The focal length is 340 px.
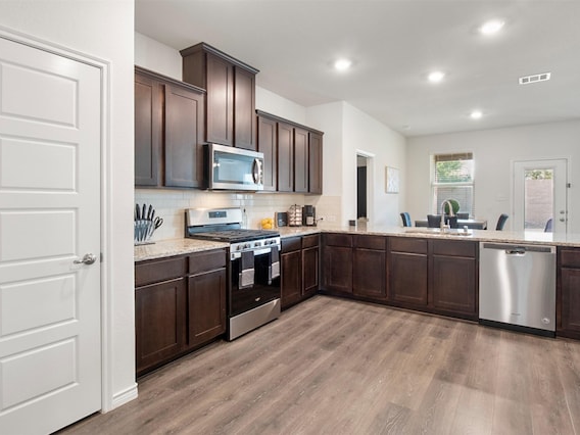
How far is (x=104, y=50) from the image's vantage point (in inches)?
76.9

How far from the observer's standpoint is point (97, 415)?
1956 mm

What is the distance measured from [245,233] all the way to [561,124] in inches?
261

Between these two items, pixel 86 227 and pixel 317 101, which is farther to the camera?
pixel 317 101

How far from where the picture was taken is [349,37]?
3105mm

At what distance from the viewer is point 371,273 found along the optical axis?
13.4 ft

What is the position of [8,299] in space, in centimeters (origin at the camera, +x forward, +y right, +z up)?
(163, -136, -40)

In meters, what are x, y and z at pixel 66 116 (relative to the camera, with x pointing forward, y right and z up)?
(1.81, -1.20, 0.54)

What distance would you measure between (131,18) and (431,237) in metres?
3.31

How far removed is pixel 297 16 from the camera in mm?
2766

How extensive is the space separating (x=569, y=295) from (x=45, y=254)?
13.2ft

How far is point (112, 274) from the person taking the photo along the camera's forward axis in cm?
200

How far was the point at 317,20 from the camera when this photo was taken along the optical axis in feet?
9.30

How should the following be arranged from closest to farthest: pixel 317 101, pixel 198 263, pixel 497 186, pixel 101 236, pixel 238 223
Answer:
1. pixel 101 236
2. pixel 198 263
3. pixel 238 223
4. pixel 317 101
5. pixel 497 186

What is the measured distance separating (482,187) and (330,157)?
13.5ft

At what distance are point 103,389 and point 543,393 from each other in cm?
274

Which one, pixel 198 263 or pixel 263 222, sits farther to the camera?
pixel 263 222

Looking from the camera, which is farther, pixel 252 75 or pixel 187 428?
pixel 252 75

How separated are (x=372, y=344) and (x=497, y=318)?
138 centimetres

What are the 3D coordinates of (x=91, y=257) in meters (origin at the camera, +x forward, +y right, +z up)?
(1.91, -1.13, -0.23)

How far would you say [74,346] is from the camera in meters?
1.87

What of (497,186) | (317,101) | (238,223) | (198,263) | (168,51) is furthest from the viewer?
(497,186)

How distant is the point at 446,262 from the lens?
360 centimetres
